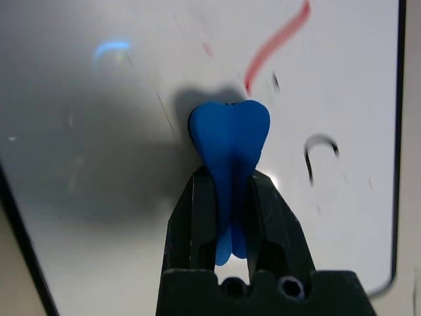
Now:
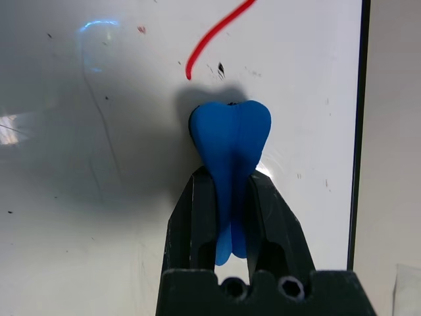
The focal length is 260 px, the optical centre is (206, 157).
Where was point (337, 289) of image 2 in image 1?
on the gripper
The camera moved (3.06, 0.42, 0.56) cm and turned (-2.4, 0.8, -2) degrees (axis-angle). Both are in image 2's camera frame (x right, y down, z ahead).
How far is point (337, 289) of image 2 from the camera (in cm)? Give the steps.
Match in image 1: it moves with the camera, so can't triangulate
Depth by eye ≈ 6.2 cm
